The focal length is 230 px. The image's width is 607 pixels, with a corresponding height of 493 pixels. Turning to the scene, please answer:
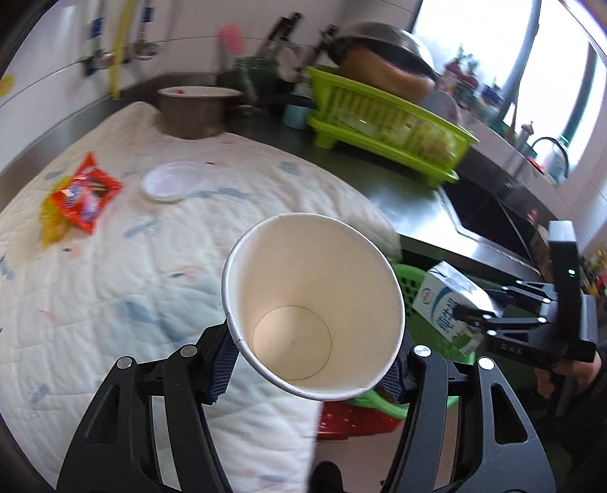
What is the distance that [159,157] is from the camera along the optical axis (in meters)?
0.344

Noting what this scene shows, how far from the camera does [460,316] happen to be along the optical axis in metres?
0.208

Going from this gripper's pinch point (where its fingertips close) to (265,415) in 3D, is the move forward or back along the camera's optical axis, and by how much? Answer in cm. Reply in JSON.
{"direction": "forward", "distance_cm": 2.3}

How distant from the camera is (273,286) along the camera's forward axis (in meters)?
0.123

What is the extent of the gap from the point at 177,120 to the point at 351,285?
46.7 cm

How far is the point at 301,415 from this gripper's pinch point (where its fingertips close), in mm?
115

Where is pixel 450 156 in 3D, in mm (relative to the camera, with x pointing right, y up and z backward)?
(347, 213, -452)

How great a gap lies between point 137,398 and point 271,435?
0.472 feet

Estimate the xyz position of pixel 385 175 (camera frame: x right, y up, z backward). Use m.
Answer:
(0.183, 0.159, -0.498)

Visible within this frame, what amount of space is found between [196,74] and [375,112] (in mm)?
467

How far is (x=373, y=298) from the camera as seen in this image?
0.098m

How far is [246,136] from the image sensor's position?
1.538 feet

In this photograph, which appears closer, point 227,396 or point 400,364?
point 400,364

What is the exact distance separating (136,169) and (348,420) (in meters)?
0.670

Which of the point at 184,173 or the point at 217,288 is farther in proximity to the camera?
the point at 184,173

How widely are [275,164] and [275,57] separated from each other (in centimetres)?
40.0

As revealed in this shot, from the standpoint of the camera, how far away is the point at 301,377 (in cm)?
11.6

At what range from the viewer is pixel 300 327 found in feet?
0.440

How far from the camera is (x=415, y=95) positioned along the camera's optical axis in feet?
1.260

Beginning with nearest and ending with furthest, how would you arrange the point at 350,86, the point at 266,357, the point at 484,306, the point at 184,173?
the point at 266,357 → the point at 484,306 → the point at 184,173 → the point at 350,86

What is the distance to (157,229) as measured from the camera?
246mm

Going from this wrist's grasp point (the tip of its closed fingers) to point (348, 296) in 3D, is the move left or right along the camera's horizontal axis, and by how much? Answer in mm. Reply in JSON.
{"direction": "right", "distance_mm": 21}

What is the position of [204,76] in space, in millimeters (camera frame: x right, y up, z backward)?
(-263, 438, -448)

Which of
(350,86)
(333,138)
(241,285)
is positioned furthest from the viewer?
(333,138)

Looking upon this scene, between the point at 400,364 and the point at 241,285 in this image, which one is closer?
the point at 400,364

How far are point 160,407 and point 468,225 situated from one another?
2.269 ft

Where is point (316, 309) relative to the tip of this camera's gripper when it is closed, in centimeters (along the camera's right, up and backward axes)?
(0.7, -0.3, -0.4)
